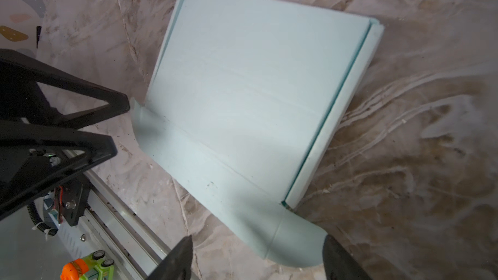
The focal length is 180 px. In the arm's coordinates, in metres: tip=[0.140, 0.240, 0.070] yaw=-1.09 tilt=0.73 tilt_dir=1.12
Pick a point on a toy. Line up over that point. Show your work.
Toy: pixel (86, 276)
Spot straight below the gripper: (268, 234)
Offset right in the picture ≈ -0.231 m
Offset up in the picture ≈ -0.082 m
Picture right, in the arm's axes = (cos(yaw), sin(yaw)) = (cos(-1.09), sin(-1.09)) = (0.462, -0.887)
Picture up, in the arm's axes = (-sin(yaw), cos(yaw)) = (0.887, 0.462)
Move = offset right × picture right + offset up × picture up = -0.231 × (0.462, -0.887) + (-0.082) × (0.887, 0.462) = (-0.179, 0.167) m
Goal = tip + move = (0.140, 0.240) + (-0.179, 0.167) = (-0.039, 0.407) m
Distance to move = √((-0.179)² + 0.167²) = 0.245 m
Lined up before moving (within 0.02 m)? 0.245 ≥ 0.02, so no
